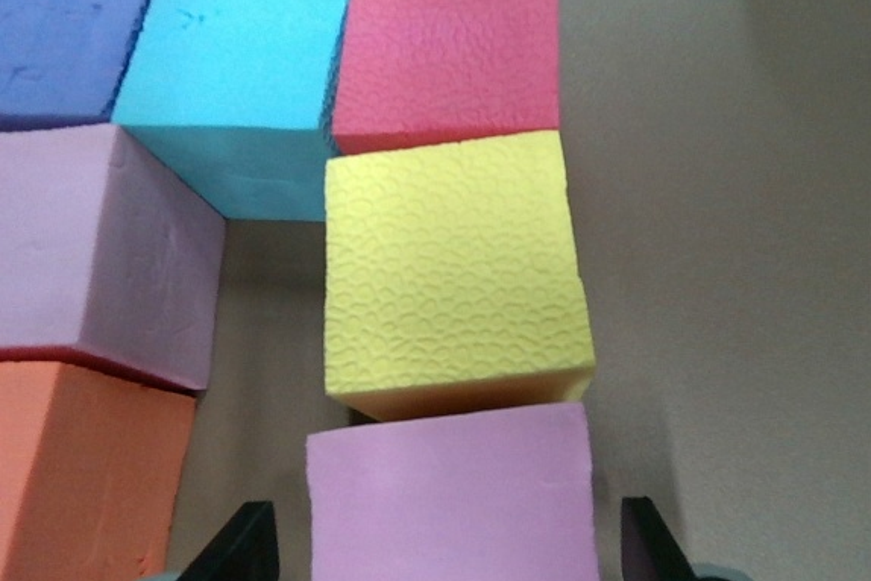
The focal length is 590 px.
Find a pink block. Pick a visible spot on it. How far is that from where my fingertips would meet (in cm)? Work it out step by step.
Where the fingertips would meet: at (450, 516), depth ≈ 16.4 cm
Pink block: at (451, 536), depth ≈ 11.6 cm
Forward = object depth - fingertip depth = 11.6 - 16.4 = -4.8 cm
Right of the fingertips ≈ 0.3 cm
Down from the fingertips ≈ -1.3 cm
Total distance = √(forward² + right² + down²) = √((-4.8)² + 0.3² + (-1.3)²) = 5.0 cm
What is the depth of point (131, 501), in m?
0.164
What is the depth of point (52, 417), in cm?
13.7
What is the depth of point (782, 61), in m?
0.220
